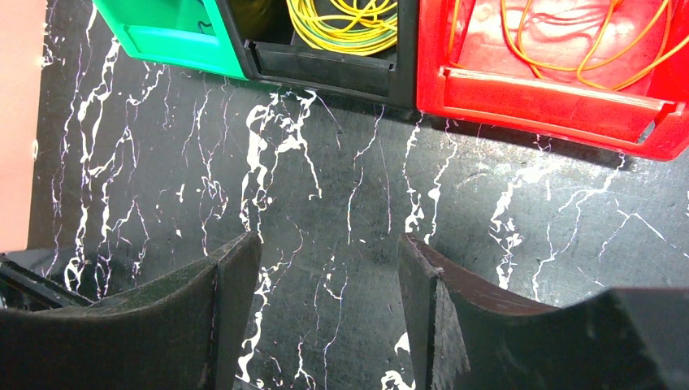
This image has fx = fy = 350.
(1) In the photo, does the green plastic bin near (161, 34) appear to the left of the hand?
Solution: yes
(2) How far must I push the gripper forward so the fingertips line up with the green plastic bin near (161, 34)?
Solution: 17.1 centimetres
